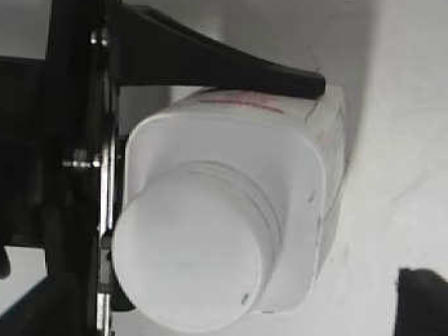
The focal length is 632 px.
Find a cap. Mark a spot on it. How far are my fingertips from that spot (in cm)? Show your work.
Where the fingertips would meet: pixel (238, 320), depth ≈ 12.1 cm
Cap: pixel (194, 245), depth ≈ 15.6 cm
Forward = object depth - fingertip depth = 15.6 - 12.1 = 3.5 cm
Right of the fingertips ≈ -1.1 cm
Down from the fingertips ≈ -1.1 cm
Distance = sqrt(forward^2 + right^2 + down^2) = sqrt(3.5^2 + (-1.1)^2 + (-1.1)^2) = 3.8 cm
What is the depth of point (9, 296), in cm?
33.4
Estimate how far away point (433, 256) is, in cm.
26.1
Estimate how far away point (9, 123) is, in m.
0.196
